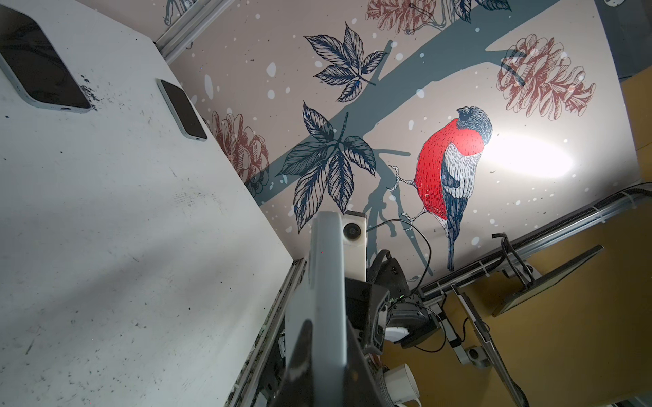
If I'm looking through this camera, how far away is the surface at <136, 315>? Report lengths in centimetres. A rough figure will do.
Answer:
approximately 29 cm
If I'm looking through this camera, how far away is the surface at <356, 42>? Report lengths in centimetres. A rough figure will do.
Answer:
approximately 60 cm
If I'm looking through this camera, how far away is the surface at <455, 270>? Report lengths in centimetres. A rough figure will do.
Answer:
approximately 73 cm
